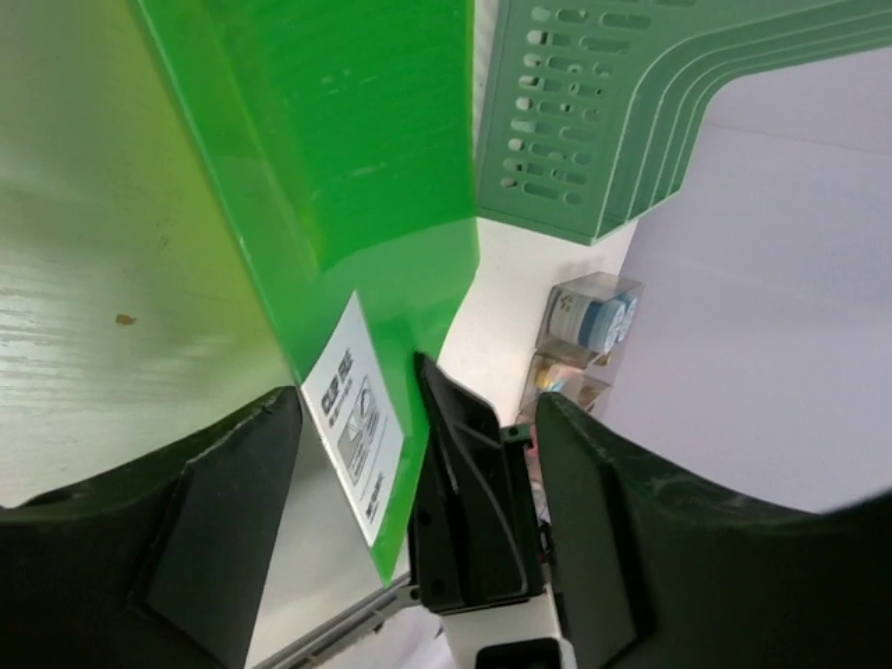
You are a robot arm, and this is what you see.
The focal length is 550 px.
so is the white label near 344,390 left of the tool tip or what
Yes
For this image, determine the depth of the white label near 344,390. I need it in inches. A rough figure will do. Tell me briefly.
Depth: 7 in.
